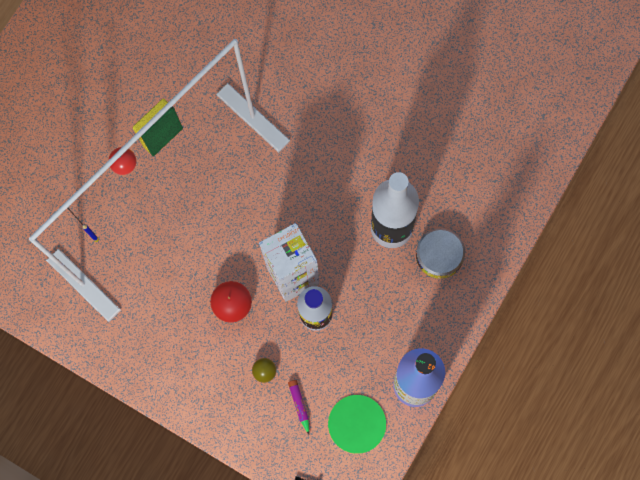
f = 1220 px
Q1. Report the depth value at the box at pixel x=290, y=261. Tell me briefly.
A1. 1.96 metres, roughly.

Q2. Report the depth value at point x=100, y=382. Tell me briefly.
A2. 2.12 metres, roughly.

Q3. Report the depth value at point x=263, y=131. Tell me briefly.
A3. 2.21 metres, roughly.

Q4. Report the depth value at the bottle at pixel x=418, y=377. Tell me briefly.
A4. 1.88 metres, roughly.

Q5. Report the depth value at the marker at pixel x=299, y=404. Tell me briefly.
A5. 2.09 metres, roughly.

Q6. Report the depth value at the sponge at pixel x=159, y=128. Tell me briefly.
A6. 1.89 metres, roughly.

Q7. Measure the box at pixel x=290, y=261 to the sponge at pixel x=159, y=128, straight line. Tell me briefly.
A7. Looks like 0.30 metres.

Q8. Using depth, how far is the marker at pixel x=299, y=404 from the bottle at pixel x=418, y=377? Tell me briefly.
A8. Roughly 0.29 metres.

